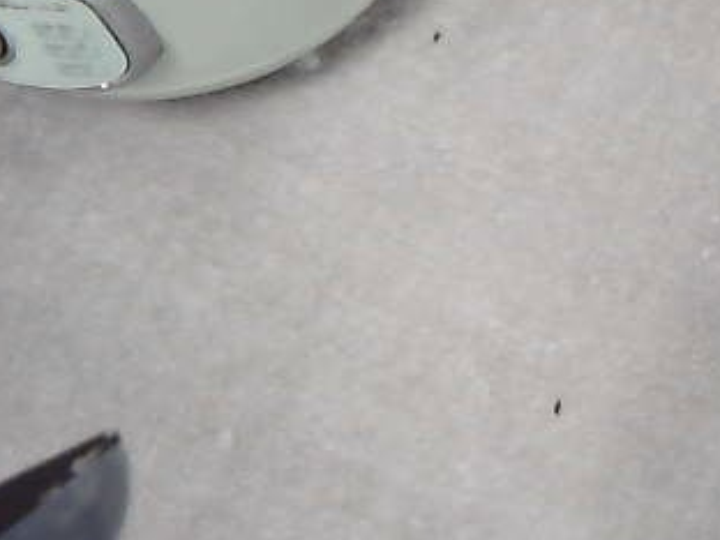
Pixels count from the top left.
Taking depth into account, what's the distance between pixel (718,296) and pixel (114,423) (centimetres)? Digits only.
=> 24.0
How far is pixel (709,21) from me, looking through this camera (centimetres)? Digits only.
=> 43.5
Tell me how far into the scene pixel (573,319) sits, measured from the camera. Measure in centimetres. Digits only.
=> 40.6
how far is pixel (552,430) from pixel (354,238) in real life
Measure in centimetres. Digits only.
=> 11.0
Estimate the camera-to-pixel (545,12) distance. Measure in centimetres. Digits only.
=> 44.4
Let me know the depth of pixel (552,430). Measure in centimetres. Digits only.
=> 39.6
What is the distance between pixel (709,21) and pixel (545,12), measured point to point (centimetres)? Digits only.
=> 7.1
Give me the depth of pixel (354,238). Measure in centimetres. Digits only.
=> 42.4
